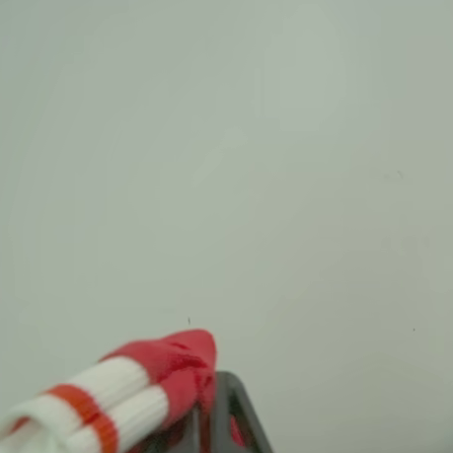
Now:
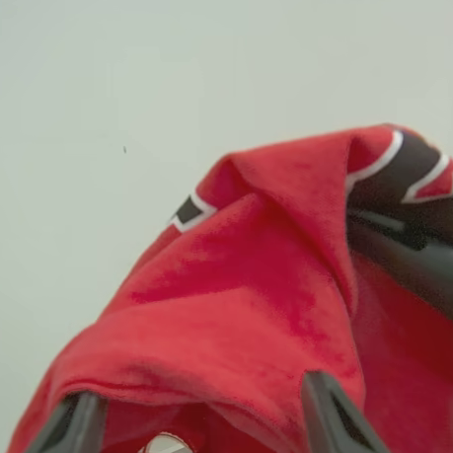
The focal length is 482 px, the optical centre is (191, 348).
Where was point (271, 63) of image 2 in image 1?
[331, 240]
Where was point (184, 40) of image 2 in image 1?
[254, 229]
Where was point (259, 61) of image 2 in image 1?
[319, 239]
